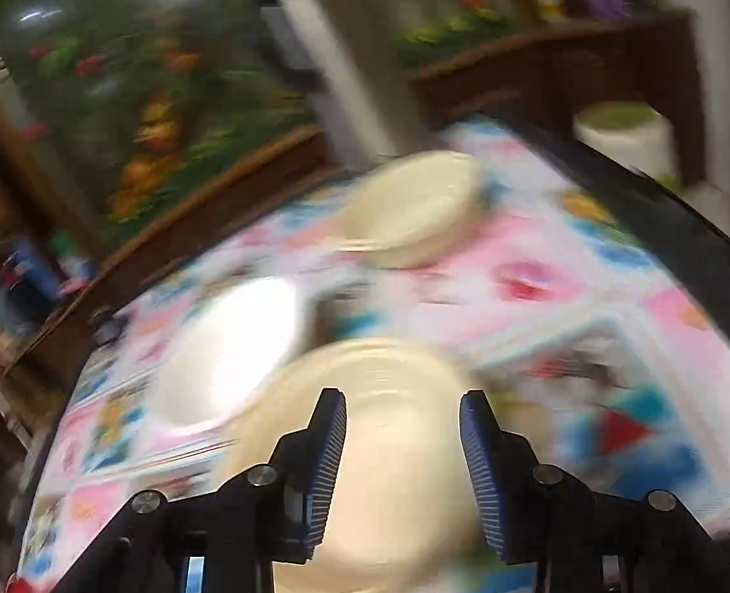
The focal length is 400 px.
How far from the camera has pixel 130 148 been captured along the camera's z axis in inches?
45.65

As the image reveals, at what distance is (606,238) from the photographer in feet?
0.806

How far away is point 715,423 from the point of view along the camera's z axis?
126 millimetres

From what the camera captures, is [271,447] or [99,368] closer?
[271,447]

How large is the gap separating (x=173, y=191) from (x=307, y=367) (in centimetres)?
129.6

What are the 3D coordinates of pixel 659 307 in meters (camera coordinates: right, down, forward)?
(0.172, 0.006, 0.187)

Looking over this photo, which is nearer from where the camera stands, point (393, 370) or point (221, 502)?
point (221, 502)

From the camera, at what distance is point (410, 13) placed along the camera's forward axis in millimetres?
1024

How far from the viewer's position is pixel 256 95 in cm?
114.5

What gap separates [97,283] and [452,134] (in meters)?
1.474

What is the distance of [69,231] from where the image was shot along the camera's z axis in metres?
1.242

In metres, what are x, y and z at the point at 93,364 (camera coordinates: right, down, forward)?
(-0.481, 0.117, 0.577)

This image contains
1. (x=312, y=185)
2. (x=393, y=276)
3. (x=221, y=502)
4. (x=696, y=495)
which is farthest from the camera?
(x=312, y=185)

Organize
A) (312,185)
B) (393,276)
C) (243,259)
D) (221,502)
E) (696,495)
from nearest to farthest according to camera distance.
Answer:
(221,502), (696,495), (393,276), (243,259), (312,185)

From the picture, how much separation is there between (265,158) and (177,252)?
483mm

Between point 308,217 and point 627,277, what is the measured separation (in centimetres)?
40.4

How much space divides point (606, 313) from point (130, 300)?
79.4cm

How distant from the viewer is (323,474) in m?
0.090

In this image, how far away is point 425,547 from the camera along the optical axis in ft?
0.535

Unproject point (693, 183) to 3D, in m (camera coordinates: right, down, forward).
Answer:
(1.183, -0.421, 1.037)

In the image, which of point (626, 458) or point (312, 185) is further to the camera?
point (312, 185)

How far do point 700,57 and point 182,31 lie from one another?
1732 millimetres

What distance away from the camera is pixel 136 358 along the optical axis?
491 millimetres
